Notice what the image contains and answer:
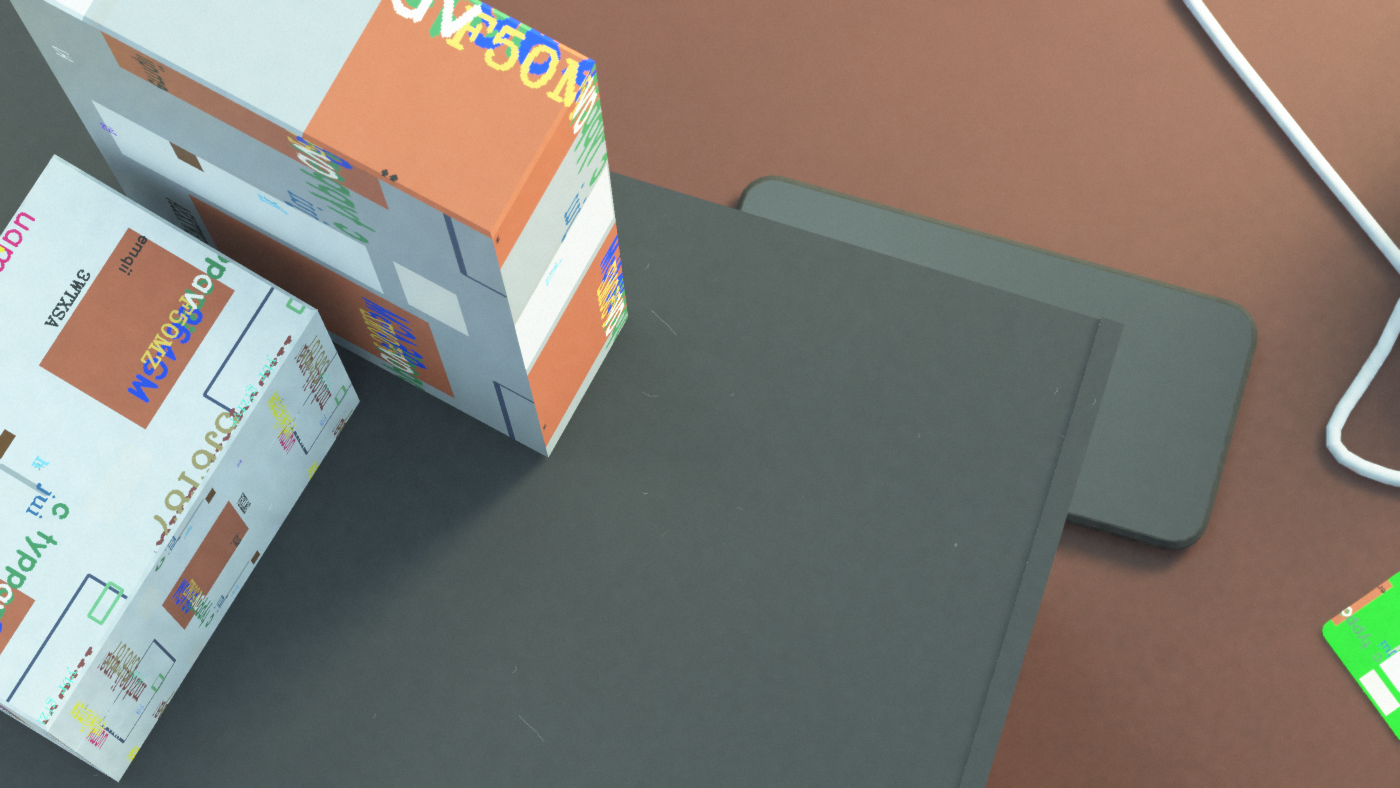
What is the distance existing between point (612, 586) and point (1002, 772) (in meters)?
0.34

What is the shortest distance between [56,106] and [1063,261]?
400mm

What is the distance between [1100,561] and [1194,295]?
85mm

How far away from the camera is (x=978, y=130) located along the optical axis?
46.61 inches

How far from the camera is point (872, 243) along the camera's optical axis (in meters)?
1.17

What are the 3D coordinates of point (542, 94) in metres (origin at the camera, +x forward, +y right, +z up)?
(0.657, -0.027, 0.050)

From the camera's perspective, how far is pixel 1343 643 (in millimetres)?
1149

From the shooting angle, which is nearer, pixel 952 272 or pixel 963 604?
pixel 963 604

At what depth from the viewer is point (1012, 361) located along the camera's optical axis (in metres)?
0.84

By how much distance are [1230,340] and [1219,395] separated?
0.02m

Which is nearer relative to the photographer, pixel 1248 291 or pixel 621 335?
pixel 621 335

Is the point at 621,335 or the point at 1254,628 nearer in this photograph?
the point at 621,335

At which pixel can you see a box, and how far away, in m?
(138, 454), 0.750 m

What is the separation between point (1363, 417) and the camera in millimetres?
1164

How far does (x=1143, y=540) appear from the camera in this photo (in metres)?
1.15

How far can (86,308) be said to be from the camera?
0.76 meters

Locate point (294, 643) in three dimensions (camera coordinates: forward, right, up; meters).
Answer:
(0.830, -0.086, -0.053)

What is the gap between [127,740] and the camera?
80.9cm
